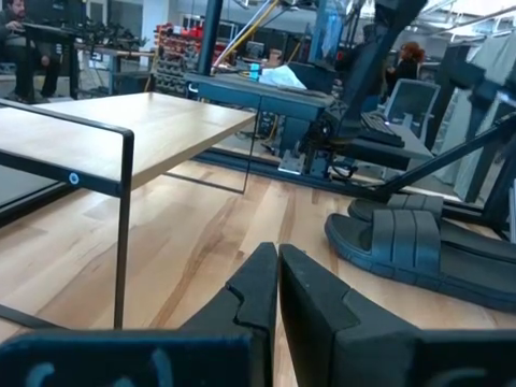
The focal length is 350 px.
the resting slide at (391, 246) lateral side: right
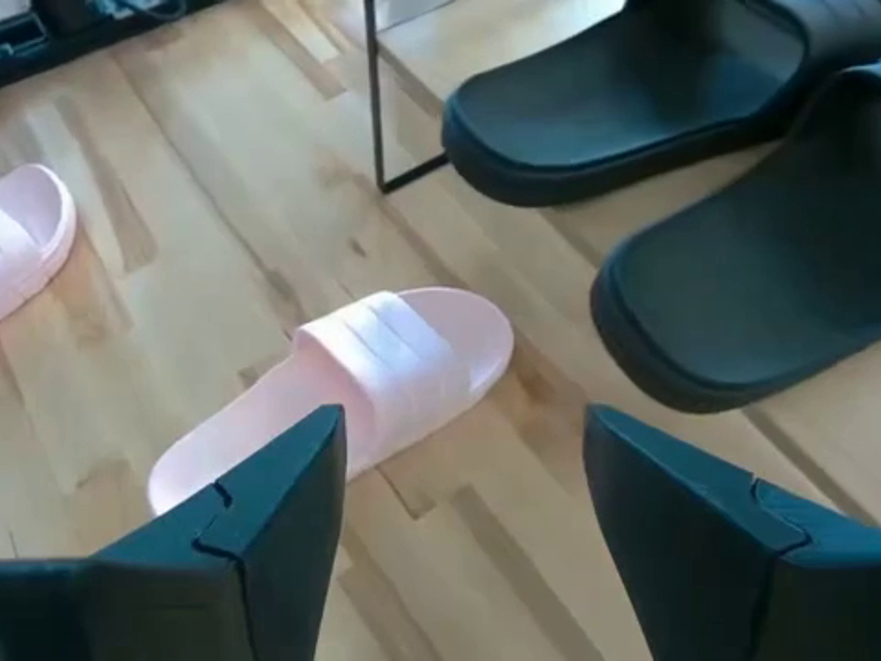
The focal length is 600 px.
the black slide at (856, 235) lateral side: right
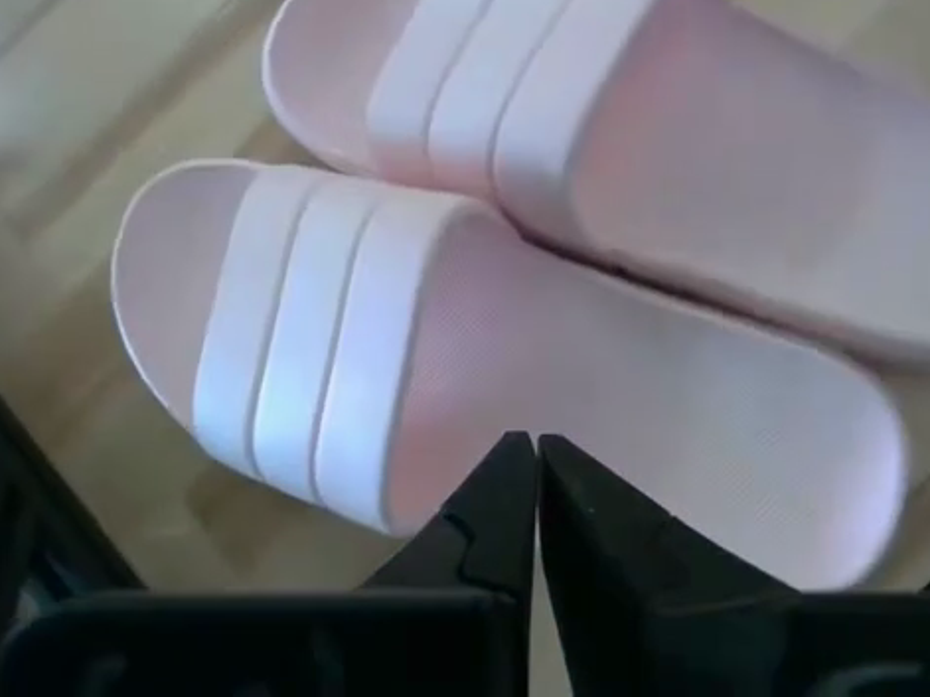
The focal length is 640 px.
the pale pink slide at (358, 332) lateral side: left
